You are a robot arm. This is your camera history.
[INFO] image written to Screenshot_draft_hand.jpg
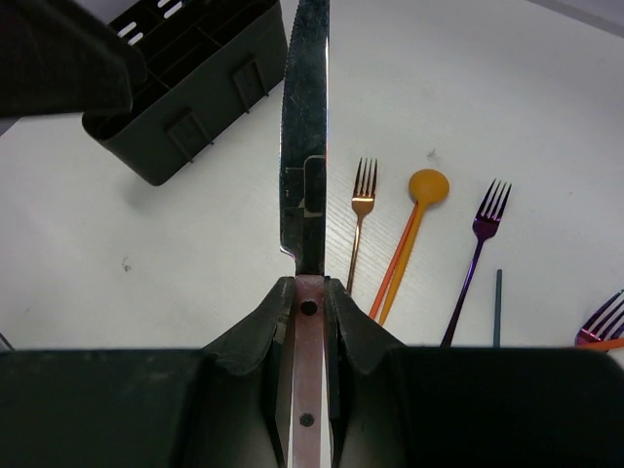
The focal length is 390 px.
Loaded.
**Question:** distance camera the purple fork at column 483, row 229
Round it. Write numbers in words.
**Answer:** Thirty-eight centimetres.

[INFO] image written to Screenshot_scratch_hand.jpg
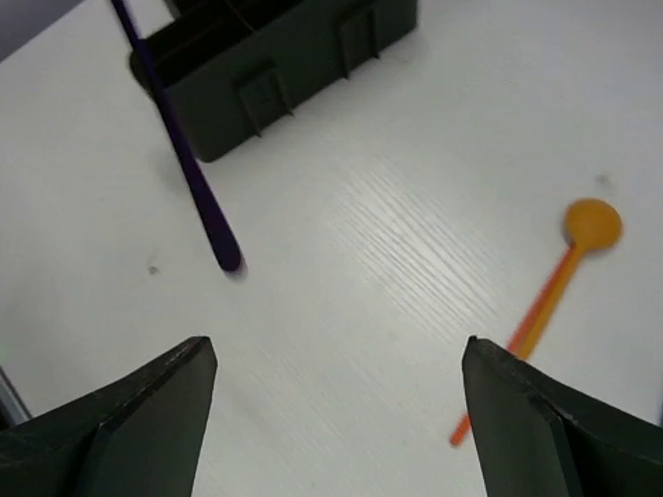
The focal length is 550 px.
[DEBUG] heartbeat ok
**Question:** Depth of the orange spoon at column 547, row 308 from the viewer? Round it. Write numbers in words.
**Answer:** Thirty-eight centimetres.

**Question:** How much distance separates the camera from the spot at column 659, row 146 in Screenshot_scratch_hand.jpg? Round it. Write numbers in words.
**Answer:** Forty-two centimetres.

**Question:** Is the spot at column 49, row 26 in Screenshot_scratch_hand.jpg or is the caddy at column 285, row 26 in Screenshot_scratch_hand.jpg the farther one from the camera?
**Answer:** The spot at column 49, row 26 in Screenshot_scratch_hand.jpg.

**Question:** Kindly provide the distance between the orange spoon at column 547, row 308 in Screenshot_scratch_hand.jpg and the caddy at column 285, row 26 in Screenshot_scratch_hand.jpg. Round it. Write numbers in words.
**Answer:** Twenty-seven centimetres.

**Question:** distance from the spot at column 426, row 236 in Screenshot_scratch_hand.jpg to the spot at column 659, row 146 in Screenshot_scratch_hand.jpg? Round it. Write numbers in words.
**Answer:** Nineteen centimetres.

